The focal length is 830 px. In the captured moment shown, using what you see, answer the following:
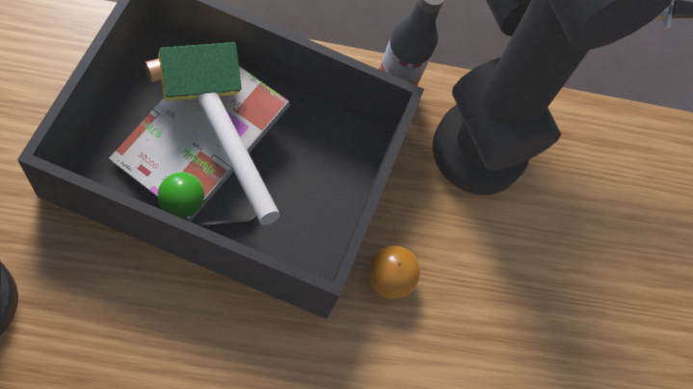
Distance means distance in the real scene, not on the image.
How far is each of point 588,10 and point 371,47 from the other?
1148 mm

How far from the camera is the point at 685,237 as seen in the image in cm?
118.7

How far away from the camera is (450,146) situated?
114.3 cm

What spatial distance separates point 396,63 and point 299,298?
0.34m

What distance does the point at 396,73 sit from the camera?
1119 mm

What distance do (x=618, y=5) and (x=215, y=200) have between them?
22.87 inches

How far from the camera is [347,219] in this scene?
3.664 ft

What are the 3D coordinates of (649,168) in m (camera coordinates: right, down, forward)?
(0.450, -0.039, 1.220)

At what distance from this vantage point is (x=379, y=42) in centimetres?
183.1

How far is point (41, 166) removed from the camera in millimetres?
959

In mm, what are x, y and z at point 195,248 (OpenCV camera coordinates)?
(-182, 66, 1007)

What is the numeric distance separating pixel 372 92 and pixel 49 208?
0.44m

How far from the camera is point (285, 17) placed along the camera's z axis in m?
1.79

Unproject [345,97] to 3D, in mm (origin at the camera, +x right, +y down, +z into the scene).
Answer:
(-1, -134, 1145)

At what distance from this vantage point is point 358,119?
3.849 feet

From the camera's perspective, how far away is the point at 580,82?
1878mm
